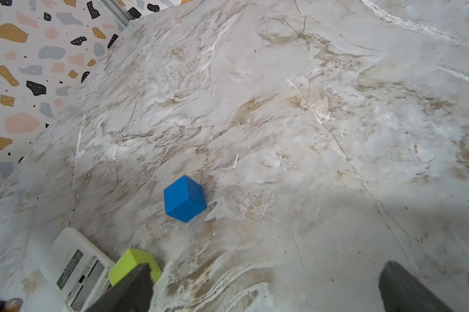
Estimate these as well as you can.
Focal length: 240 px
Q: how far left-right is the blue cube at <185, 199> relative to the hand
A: Probably 78 millimetres left.
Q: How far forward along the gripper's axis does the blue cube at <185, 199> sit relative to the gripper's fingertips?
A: 127 millimetres ahead.
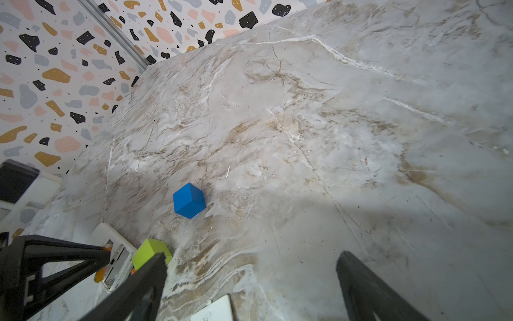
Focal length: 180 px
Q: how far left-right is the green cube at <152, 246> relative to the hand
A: Probably 125 millimetres left.
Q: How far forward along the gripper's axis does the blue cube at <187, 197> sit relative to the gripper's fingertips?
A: 131 millimetres ahead.
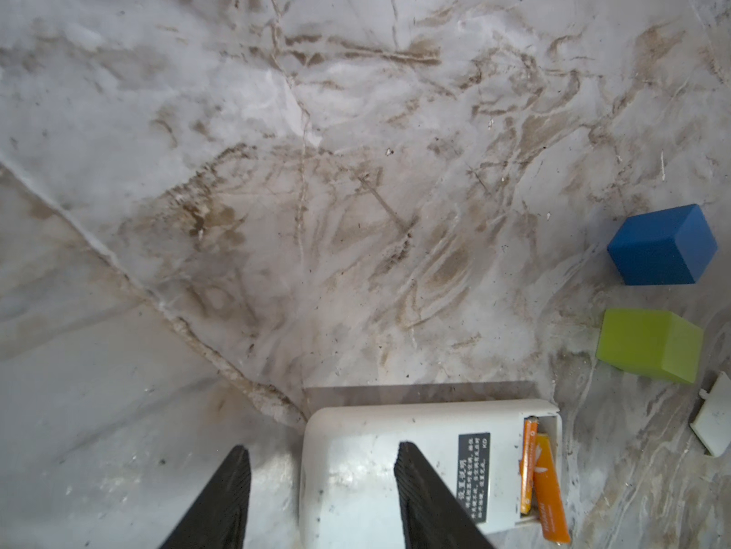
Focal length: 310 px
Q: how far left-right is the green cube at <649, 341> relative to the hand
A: Probably 176 millimetres right.
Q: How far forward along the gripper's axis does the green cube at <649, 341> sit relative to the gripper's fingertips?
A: 71 millimetres ahead.
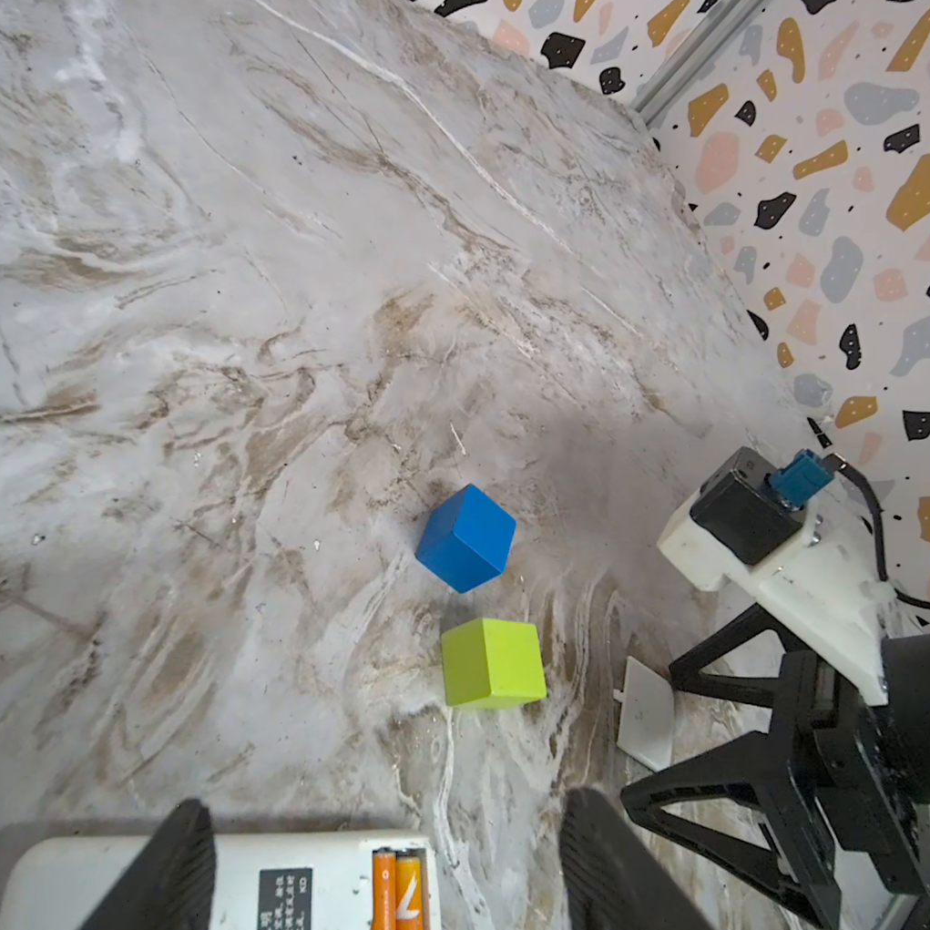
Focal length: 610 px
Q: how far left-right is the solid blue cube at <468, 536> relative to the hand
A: Probably 38 millimetres right.
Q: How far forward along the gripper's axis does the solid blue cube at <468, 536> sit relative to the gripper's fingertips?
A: 167 millimetres ahead.
